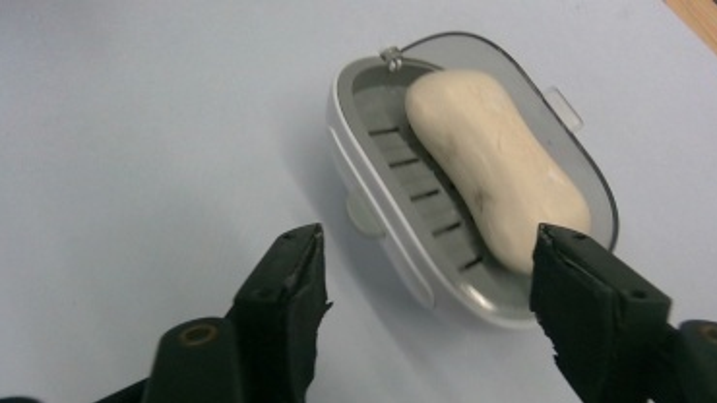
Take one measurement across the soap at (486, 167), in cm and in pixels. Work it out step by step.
Actual size ~ 4.0 cm
Endpoints: (455, 188), (533, 137)
Apparent size = sqrt((533 - 455)**2 + (188 - 137)**2) = 93 px
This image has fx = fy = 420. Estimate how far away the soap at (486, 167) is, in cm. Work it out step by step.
Distance = focal length * actual size / apparent size = 420 * 4.0 / 93 = 18.1 cm
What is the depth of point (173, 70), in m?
0.22
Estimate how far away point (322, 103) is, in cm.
22.5
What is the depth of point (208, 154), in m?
0.21
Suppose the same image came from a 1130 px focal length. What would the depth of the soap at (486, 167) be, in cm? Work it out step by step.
Distance = focal length * actual size / apparent size = 1130 * 4.0 / 93 = 48.6 cm
